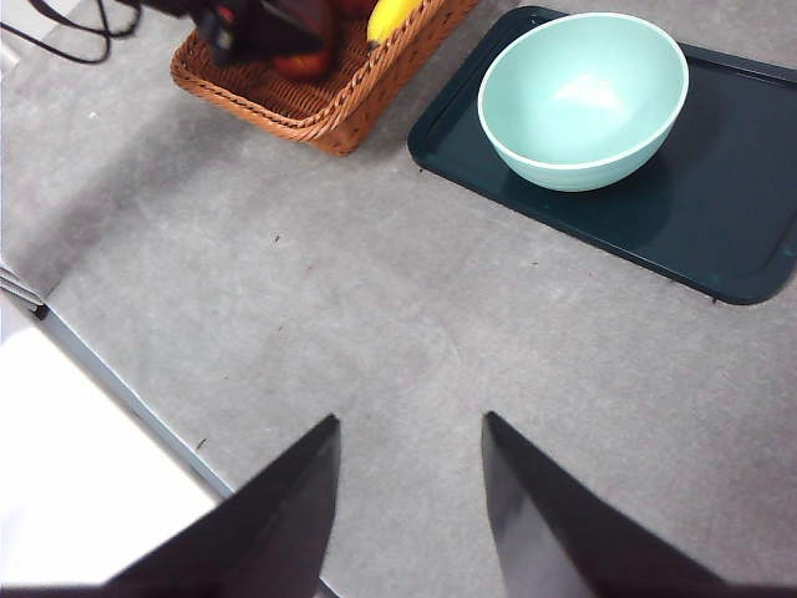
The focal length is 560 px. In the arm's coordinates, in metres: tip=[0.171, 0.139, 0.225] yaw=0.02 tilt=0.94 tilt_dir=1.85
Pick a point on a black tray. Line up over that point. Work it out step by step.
Black tray: at (704, 217)
Where the gripper would land: (537, 543)
Gap right in the image ≈ 0.118 m
Gap up in the image ≈ 0.175 m
Image right, in the arm's axes = (cos(yaw), sin(yaw)) = (cos(0.02), sin(0.02)) = (1.000, 0.020)
Image up, in the arm's axes = (-sin(yaw), cos(yaw)) = (-0.020, 1.000)
Move = gap right × image right + gap up × image up = 0.118 × (1.000, 0.020) + 0.175 × (-0.020, 1.000) = (0.114, 0.177) m
Goal = tip + move = (0.171, 0.139) + (0.114, 0.177) = (0.285, 0.316) m
Length of the move = √(0.114² + 0.177²) = 0.211 m
Lined up to begin with (within 0.02 m)? 0.211 ≥ 0.02, so no
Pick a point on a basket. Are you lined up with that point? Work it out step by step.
Basket: at (330, 115)
Where the gripper would land: (537, 543)
Gap right in the image ≈ -0.101 m
Gap up in the image ≈ 0.263 m
Image right, in the arm's axes = (cos(yaw), sin(yaw)) = (cos(0.02), sin(0.02)) = (1.000, 0.020)
Image up, in the arm's axes = (-sin(yaw), cos(yaw)) = (-0.020, 1.000)
Move = gap right × image right + gap up × image up = -0.101 × (1.000, 0.020) + 0.263 × (-0.020, 1.000) = (-0.106, 0.261) m
Goal = tip + move = (0.171, 0.139) + (-0.106, 0.261) = (0.065, 0.400) m
Length of the move = √((-0.106)² + 0.261²) = 0.282 m
Lined up (within 0.02 m)? 0.282 ≥ 0.02, so no
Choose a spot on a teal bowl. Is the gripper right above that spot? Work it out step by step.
Teal bowl: at (582, 99)
Where the gripper would land: (537, 543)
Gap right in the image ≈ 0.064 m
Gap up in the image ≈ 0.279 m
Image right, in the arm's axes = (cos(yaw), sin(yaw)) = (cos(0.02), sin(0.02)) = (1.000, 0.020)
Image up, in the arm's axes = (-sin(yaw), cos(yaw)) = (-0.020, 1.000)
Move = gap right × image right + gap up × image up = 0.064 × (1.000, 0.020) + 0.279 × (-0.020, 1.000) = (0.058, 0.280) m
Goal = tip + move = (0.171, 0.139) + (0.058, 0.280) = (0.229, 0.419) m
Length of the move = √(0.058² + 0.280²) = 0.286 m
Lined up (within 0.02 m)? 0.286 ≥ 0.02, so no
